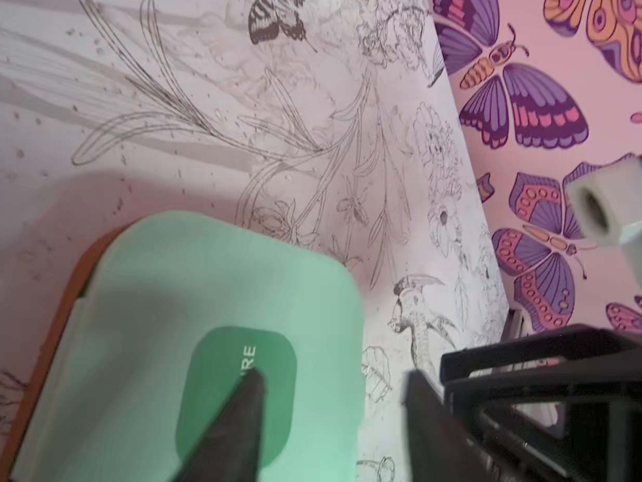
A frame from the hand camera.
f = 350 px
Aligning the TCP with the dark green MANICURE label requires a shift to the left.
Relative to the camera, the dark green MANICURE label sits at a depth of 4.7 inches.
